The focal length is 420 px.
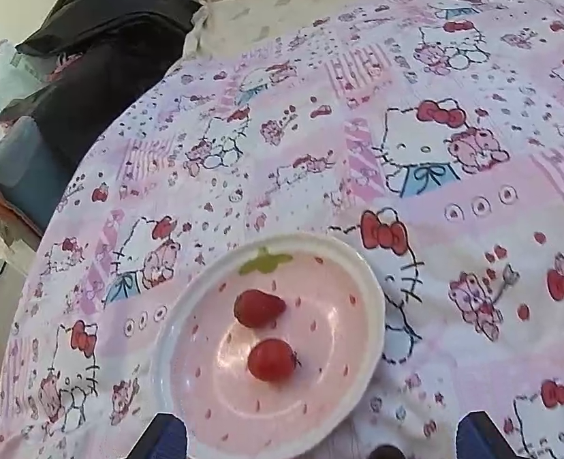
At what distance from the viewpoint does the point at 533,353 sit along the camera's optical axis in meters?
0.209

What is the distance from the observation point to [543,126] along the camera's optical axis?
30.5cm

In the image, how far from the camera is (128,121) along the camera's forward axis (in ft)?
2.173

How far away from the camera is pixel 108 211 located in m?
0.541

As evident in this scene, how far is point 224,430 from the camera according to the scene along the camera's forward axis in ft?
0.919

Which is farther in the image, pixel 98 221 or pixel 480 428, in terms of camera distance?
pixel 98 221

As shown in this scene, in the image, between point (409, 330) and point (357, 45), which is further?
point (357, 45)

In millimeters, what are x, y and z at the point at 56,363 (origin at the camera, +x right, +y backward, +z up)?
(-254, -400, -135)

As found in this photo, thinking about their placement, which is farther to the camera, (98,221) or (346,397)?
(98,221)

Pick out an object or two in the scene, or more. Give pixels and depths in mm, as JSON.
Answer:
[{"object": "strawberry", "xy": [258, 308], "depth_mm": 325}]

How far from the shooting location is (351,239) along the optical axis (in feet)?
1.090

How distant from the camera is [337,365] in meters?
0.279

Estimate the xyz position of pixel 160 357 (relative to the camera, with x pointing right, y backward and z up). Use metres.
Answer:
(-0.105, -0.334, -0.105)

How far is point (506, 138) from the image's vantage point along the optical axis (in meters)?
0.317

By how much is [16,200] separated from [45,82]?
67.2 cm

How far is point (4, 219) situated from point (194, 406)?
0.487m

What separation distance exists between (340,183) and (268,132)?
0.180 metres

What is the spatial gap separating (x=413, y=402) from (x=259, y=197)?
0.880 feet
